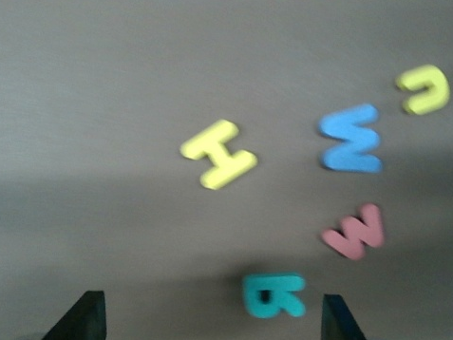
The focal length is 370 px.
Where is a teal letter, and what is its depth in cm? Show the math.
Position in the image: (273, 295)
Endpoints: (243, 297), (294, 295)
Size in pixels = sqrt((294 - 243)**2 + (297 - 295)**2) = 51 px
Physical size ~ 3.0 cm
Depth = focal length * physical size / size in pixels = 370 * 3.0 / 51 = 21.8 cm
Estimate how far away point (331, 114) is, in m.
0.21
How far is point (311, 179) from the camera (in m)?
0.21
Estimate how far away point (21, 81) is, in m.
0.20
